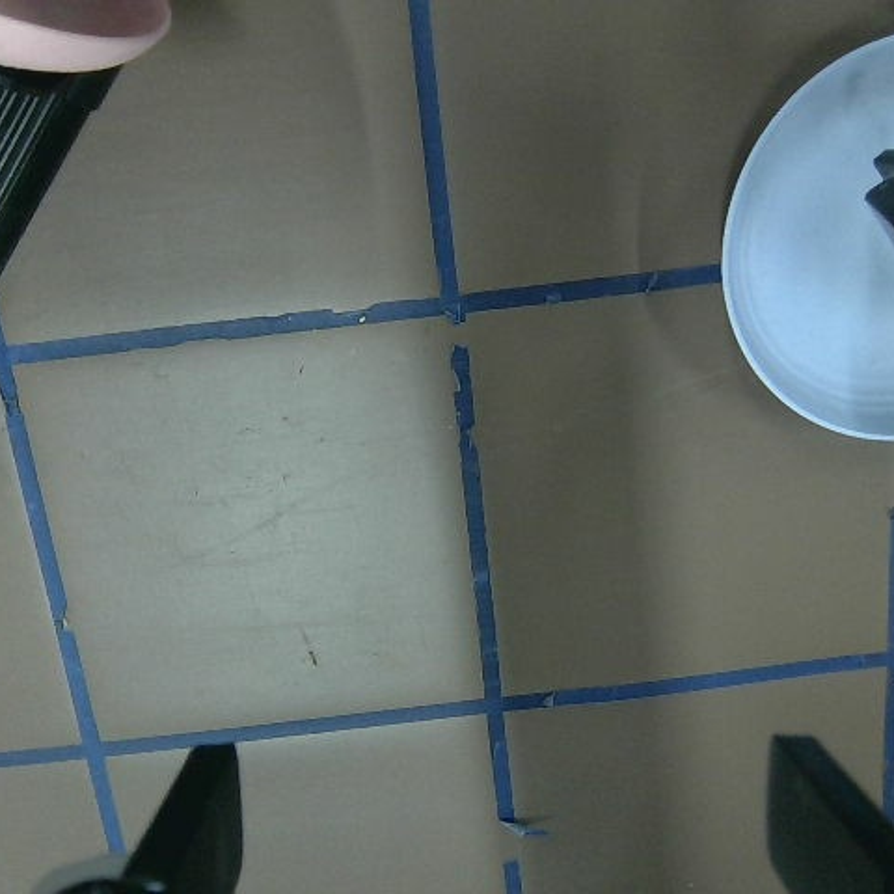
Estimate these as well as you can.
end effector centering move for the plate at 835,280 - 196 mm right, 113 mm up
the plate at 835,280 z-depth - 450 mm
